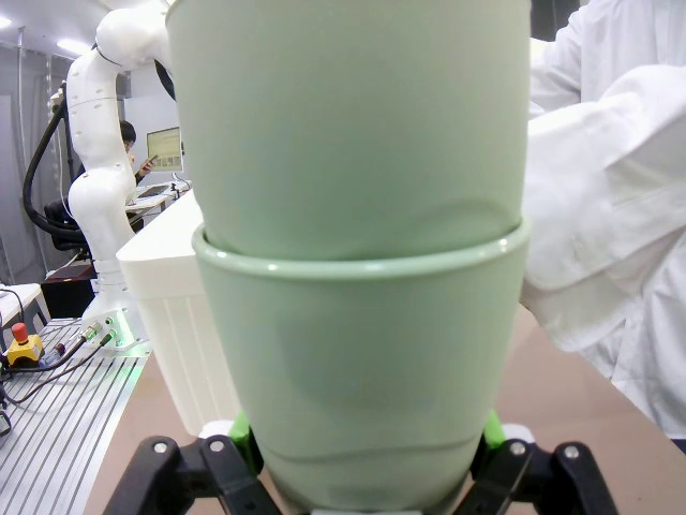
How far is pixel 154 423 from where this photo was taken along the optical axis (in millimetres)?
383

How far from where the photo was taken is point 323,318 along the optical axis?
6.3 cm

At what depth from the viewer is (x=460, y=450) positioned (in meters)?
0.086

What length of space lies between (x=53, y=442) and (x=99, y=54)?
73.4cm

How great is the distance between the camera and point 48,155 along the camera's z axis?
141.97 inches

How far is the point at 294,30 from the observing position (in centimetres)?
4.7

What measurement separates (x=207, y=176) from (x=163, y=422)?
416 millimetres

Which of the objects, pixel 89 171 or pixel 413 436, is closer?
pixel 413 436

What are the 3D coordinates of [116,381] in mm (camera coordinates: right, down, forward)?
(-461, 224, 669)

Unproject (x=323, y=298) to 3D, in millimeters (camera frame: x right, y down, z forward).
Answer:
(-3, 4, 62)

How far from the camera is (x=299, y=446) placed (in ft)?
0.268

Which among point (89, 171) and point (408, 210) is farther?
point (89, 171)

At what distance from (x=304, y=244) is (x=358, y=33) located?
33 mm

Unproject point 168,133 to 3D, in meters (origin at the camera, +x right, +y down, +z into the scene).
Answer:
(-1.397, -1.103, 2.742)

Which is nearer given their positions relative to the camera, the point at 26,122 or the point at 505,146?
the point at 505,146

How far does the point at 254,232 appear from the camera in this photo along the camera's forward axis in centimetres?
6.3

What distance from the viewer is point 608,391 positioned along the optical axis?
1.255 feet

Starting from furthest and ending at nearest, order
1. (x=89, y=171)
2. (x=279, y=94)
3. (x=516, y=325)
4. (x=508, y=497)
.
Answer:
(x=89, y=171) → (x=516, y=325) → (x=508, y=497) → (x=279, y=94)

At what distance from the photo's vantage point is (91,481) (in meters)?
0.432

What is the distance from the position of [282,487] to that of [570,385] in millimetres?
437

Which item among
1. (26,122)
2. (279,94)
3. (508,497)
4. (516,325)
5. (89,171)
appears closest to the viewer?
(279,94)

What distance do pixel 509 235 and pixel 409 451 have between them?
0.051m

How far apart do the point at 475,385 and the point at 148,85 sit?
5.113 metres
